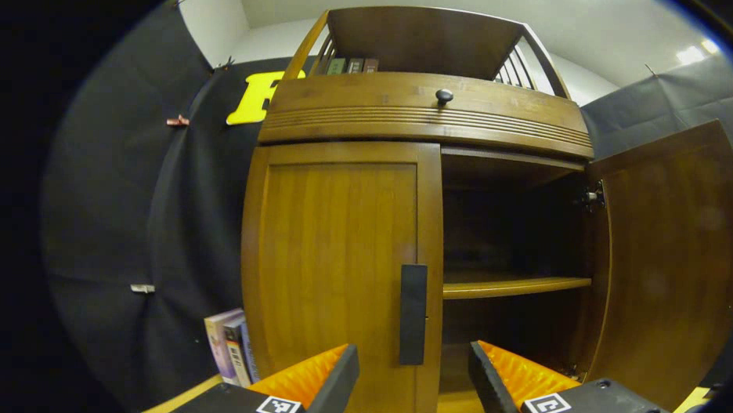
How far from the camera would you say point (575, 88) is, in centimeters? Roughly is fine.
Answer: 121
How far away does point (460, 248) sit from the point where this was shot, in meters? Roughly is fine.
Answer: 0.67
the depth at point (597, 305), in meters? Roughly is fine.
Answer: 0.24
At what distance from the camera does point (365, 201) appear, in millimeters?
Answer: 333
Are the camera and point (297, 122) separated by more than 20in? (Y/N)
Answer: N
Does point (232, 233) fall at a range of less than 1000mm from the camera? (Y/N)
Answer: Y
